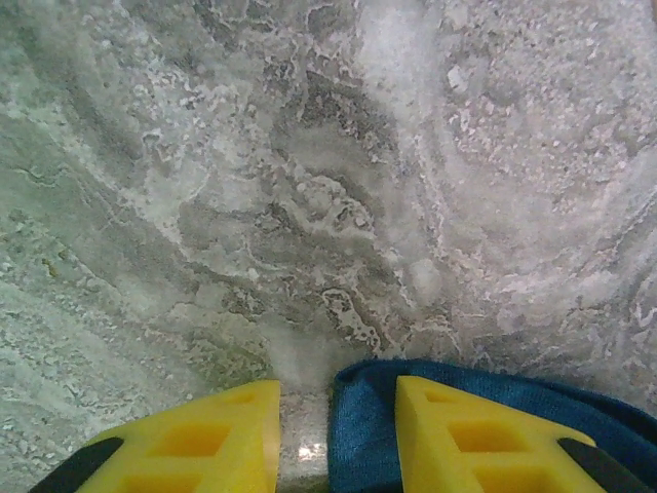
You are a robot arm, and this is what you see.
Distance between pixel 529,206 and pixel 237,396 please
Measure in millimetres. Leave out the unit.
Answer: 72
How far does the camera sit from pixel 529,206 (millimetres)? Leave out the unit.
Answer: 85
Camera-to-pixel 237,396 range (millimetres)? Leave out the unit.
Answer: 79
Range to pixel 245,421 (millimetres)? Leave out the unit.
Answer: 69
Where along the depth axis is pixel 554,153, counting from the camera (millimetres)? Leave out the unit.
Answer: 83
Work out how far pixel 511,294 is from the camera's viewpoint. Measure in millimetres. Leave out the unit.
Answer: 90
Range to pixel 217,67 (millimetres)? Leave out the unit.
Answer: 76
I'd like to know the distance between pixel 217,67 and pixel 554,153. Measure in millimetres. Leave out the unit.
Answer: 70
